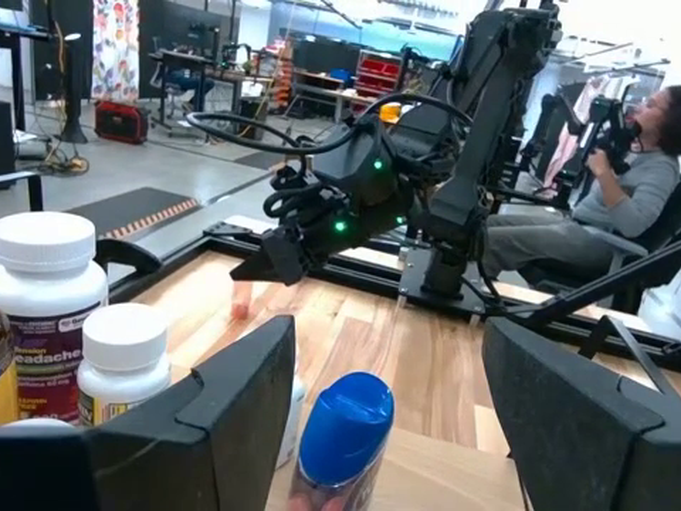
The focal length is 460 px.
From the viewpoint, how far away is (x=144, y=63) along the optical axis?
15.895 ft

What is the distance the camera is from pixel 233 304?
557 millimetres

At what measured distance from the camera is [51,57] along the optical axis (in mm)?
3713

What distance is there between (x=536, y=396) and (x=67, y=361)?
28.2 centimetres

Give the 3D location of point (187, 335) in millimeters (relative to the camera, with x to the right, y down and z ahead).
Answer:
(-160, 84, 486)

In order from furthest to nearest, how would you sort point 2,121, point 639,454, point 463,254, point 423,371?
point 2,121 → point 463,254 → point 423,371 → point 639,454

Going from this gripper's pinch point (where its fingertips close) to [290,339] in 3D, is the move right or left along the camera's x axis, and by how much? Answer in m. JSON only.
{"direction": "left", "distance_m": 0.024}

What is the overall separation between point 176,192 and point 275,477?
11.523ft

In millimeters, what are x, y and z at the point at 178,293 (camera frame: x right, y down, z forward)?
(-200, 46, 573)

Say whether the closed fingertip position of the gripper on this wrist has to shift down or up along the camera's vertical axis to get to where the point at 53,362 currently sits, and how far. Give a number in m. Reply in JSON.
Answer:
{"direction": "down", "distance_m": 0.043}

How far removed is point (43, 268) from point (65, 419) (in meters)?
0.10

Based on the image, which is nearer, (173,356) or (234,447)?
(234,447)

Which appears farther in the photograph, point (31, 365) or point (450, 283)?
point (450, 283)

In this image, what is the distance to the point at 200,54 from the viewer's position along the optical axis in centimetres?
476.6

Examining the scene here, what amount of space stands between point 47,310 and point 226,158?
15.773 feet

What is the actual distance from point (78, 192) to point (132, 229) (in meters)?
0.71

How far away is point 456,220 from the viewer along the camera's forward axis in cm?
49.1

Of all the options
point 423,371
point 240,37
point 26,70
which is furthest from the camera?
point 240,37

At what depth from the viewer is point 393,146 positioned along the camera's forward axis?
42.5cm

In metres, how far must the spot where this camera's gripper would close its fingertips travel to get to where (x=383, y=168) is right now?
0.33

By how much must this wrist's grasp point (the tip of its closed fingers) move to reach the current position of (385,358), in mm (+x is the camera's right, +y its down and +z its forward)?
(37, 96, 408)

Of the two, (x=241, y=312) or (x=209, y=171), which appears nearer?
(x=241, y=312)

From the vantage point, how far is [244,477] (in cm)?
7.1

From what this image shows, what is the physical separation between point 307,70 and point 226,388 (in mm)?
5197

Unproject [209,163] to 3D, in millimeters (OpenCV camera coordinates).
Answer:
(-1259, -880, 4465)

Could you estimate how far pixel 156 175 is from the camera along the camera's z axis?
12.553ft

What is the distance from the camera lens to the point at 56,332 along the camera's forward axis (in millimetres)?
267
